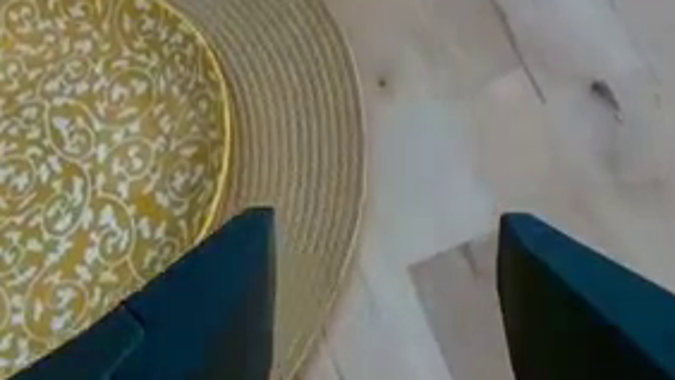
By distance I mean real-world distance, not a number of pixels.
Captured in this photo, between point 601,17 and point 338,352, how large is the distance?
0.661ft

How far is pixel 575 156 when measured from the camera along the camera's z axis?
0.351 meters

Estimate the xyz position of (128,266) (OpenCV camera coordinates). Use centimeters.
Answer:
(-10.2, 3.6, 37.7)

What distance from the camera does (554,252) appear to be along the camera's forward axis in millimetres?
92

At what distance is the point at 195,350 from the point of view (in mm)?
66

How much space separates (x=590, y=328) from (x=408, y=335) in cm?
26.6

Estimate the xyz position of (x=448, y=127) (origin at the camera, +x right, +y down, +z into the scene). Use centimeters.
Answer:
(5.3, -3.0, 36.9)

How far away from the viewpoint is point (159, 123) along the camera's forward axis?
40.3 centimetres

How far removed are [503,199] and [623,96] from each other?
0.074 metres

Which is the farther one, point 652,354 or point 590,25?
point 590,25

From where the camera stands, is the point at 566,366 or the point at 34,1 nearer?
the point at 566,366

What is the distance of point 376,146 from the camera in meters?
0.374

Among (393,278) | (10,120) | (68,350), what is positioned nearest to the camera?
(68,350)

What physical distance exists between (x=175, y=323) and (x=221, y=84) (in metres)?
0.322

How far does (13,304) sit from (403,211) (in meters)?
0.197

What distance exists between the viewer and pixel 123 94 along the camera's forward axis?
415mm

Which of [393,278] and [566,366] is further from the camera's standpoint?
[393,278]

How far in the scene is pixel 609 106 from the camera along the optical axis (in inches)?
14.02

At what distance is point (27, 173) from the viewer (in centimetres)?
40.9

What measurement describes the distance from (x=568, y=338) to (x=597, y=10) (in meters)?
0.324

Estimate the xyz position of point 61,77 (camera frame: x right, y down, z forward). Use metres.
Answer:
(-0.156, -0.063, 0.428)

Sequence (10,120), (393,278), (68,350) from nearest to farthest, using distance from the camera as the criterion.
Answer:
1. (68,350)
2. (393,278)
3. (10,120)

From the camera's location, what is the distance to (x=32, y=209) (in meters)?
0.400
